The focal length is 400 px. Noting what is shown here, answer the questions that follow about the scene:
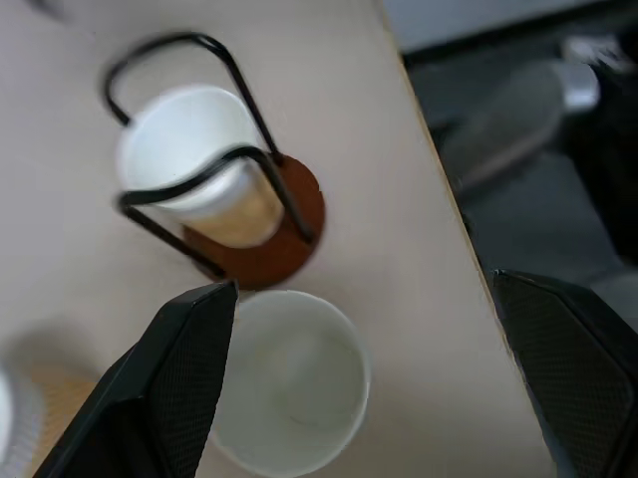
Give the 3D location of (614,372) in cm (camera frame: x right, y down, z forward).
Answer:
(4.7, 2.1, 6.2)

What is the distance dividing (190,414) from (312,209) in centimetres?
20.5

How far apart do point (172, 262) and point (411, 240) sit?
0.540 feet

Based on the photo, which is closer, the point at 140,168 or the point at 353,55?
the point at 140,168

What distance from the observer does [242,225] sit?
0.231m

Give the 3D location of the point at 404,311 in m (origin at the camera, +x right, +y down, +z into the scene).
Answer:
(0.054, 0.045, 0.248)

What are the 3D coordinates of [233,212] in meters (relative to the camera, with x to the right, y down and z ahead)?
(-0.046, -0.015, 0.212)

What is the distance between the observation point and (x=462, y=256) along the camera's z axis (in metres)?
0.255

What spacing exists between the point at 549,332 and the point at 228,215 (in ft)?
0.549

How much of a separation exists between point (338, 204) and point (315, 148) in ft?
0.153

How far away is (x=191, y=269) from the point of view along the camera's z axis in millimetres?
272

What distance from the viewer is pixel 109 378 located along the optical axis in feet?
0.205

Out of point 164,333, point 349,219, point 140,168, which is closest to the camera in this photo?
point 164,333

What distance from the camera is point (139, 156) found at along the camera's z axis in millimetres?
204

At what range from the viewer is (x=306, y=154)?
0.939 feet

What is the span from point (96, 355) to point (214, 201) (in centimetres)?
15.8

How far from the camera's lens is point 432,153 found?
0.277 meters

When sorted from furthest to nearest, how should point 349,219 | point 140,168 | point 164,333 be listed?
point 349,219 > point 140,168 > point 164,333

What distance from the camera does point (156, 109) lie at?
0.664 feet

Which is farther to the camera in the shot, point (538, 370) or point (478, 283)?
point (478, 283)

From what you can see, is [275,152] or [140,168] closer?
[140,168]

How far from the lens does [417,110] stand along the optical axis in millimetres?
287

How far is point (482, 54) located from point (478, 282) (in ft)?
2.782
